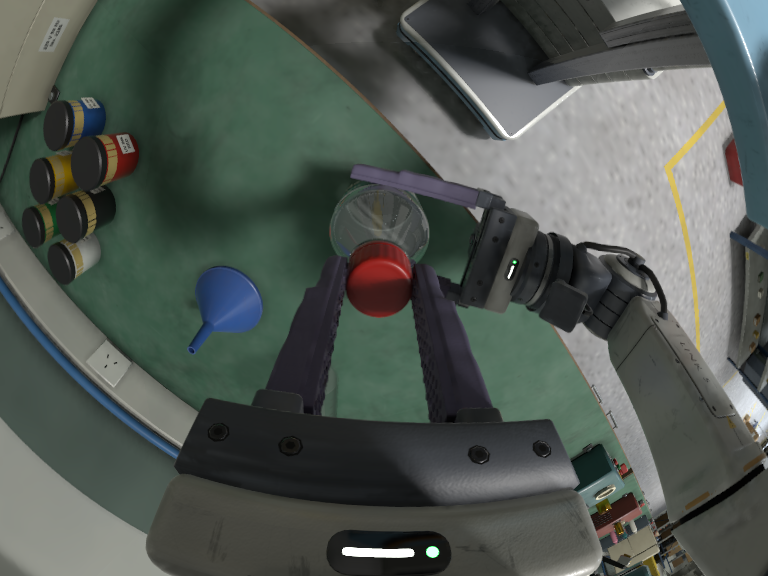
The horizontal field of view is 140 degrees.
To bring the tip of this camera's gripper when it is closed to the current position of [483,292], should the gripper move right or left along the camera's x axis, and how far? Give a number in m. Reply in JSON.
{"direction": "right", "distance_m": 0.081}

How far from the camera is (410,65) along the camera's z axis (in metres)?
0.958

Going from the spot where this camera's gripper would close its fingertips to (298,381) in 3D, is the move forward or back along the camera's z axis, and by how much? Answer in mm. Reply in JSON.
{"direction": "back", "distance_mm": 87}

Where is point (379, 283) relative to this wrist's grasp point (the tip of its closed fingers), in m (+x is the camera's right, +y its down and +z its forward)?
(0.000, 0.005, -0.017)

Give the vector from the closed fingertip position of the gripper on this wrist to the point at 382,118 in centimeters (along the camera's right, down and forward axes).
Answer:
(0.1, -19.0, 16.1)

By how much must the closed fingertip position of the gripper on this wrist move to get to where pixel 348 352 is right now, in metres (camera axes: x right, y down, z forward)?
(-0.054, 0.109, 0.318)

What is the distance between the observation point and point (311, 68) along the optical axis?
296 millimetres

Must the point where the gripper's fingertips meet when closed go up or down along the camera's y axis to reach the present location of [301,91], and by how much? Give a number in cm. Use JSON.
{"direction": "up", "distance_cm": 22.3}

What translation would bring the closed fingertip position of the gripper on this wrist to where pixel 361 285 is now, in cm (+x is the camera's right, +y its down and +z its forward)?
(-0.8, 0.6, -1.7)

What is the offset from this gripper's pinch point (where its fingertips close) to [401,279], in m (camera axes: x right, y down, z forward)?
(0.011, 0.003, -0.018)

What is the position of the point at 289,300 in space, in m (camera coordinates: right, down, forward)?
(-0.137, 0.018, 0.440)

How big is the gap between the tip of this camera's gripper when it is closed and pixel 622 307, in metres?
0.202

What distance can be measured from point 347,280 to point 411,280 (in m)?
0.031

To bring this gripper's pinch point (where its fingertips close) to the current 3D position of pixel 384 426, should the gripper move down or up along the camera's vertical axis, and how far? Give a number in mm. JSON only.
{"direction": "down", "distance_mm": 36}

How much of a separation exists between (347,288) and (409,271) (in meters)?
0.031

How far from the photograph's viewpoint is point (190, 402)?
1.835 ft

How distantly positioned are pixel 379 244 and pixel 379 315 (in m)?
0.036

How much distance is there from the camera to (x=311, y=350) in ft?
0.305

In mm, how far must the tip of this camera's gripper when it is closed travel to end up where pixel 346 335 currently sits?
317

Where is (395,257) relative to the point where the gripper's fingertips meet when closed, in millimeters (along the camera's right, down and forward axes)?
(8, -7, -18)
